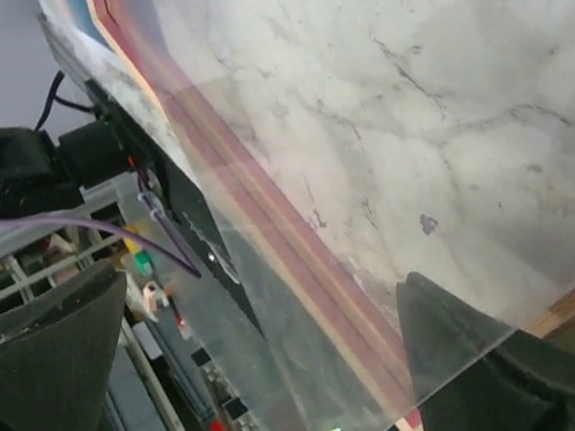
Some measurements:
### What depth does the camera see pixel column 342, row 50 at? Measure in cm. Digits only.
17.1

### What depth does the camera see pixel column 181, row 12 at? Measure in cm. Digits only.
27.2

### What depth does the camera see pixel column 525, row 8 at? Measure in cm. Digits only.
11.0

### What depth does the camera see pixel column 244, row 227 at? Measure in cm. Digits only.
33.6

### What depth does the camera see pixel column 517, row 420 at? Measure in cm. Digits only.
7.6

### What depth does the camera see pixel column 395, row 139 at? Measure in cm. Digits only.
17.0

